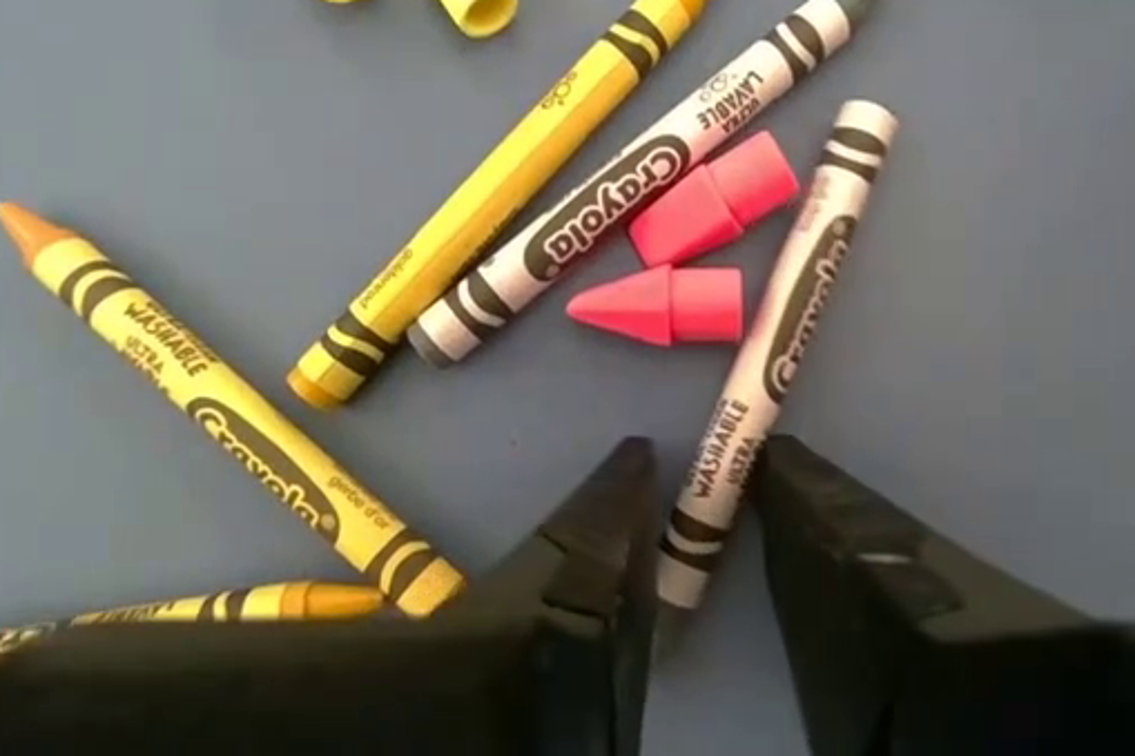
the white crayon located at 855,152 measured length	79 millimetres.
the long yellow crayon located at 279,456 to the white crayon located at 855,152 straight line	94 millimetres.
